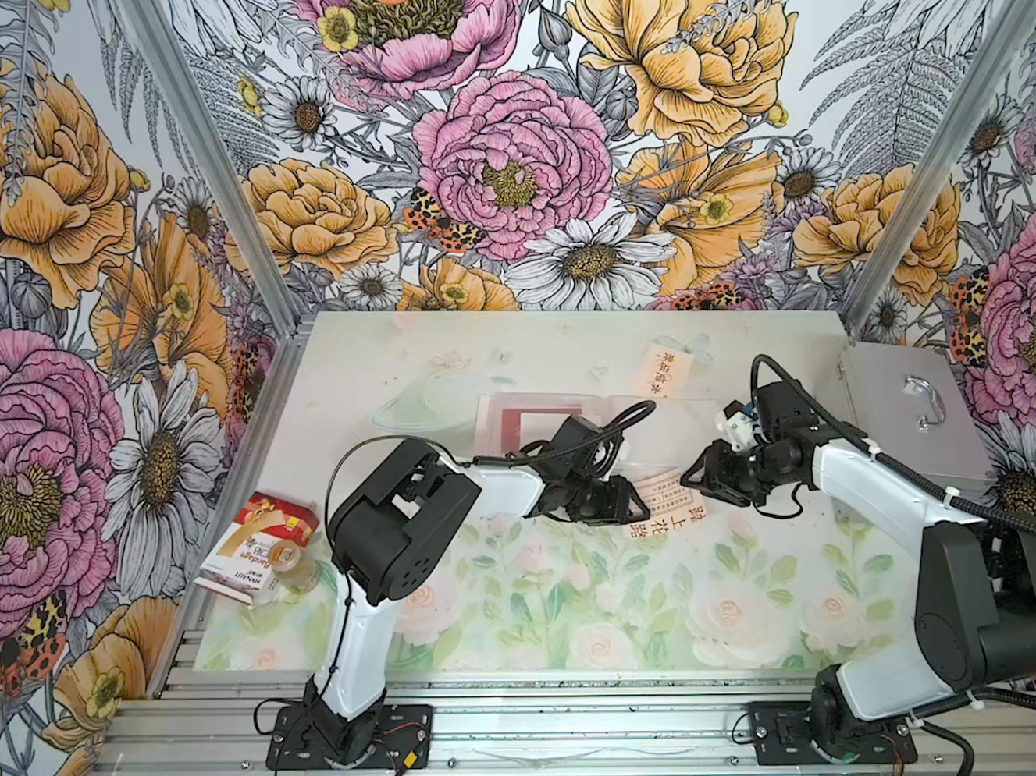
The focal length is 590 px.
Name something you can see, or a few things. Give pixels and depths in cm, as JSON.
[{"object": "small pink card", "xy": [663, 371], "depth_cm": 115.5}, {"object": "small plastic bottle", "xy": [290, 568], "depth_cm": 80.8}, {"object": "red and white box", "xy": [237, 566], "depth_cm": 85.5}]
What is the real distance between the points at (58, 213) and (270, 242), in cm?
45.2
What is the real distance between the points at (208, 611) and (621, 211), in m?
0.93
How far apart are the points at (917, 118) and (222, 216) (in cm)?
117.6
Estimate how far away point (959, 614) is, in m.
0.45
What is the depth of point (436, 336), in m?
1.23
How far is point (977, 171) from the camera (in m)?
0.93
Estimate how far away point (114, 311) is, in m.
0.77
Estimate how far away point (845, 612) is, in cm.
85.4
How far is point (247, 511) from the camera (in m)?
0.92
